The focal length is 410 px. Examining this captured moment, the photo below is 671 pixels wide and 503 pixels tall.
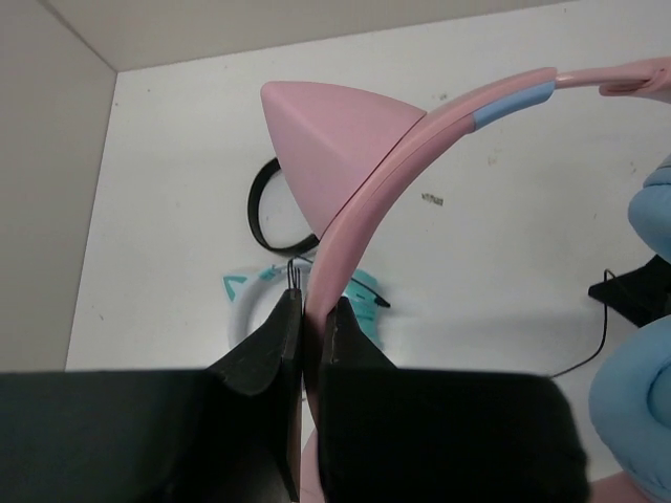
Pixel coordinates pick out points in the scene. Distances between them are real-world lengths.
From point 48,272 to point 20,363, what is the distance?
12.7 cm

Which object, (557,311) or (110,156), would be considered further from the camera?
(110,156)

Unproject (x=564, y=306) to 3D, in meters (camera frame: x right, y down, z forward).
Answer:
(0.279, 0.062, 0.497)

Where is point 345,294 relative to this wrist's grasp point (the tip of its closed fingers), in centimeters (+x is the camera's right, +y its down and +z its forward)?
(1.7, 2.9, 32.3)

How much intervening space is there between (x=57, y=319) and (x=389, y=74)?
61.6 cm

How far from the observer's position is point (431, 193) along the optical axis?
57.2cm

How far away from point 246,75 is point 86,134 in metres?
0.282

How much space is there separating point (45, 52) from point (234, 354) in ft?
2.415

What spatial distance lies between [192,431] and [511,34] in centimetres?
74.1

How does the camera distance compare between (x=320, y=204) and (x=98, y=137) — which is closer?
(x=320, y=204)

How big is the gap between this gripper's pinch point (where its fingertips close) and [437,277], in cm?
41.1

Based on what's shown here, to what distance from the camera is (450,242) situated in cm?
54.7

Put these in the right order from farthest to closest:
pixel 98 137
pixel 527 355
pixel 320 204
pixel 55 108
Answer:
pixel 98 137
pixel 55 108
pixel 527 355
pixel 320 204

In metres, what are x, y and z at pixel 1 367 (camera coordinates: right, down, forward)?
(-0.409, 0.137, 0.499)

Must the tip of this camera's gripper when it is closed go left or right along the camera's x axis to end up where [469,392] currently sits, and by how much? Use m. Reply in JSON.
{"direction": "right", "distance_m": 0.017}

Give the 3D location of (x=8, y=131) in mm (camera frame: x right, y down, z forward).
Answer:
(-434, -164, 541)

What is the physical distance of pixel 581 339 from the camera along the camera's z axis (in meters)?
0.484

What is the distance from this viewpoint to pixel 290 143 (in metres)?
0.125

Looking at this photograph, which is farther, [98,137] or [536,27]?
[98,137]

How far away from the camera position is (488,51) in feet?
2.041

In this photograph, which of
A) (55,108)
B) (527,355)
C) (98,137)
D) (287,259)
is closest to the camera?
(527,355)

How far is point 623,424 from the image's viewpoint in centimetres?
15.3

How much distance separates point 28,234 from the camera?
0.555 m

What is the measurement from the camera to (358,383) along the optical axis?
34 mm

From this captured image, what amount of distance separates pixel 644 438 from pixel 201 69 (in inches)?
30.42

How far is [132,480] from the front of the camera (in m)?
0.029

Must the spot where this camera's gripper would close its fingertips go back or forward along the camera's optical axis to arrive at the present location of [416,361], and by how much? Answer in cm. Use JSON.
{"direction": "forward", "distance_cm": 36.1}
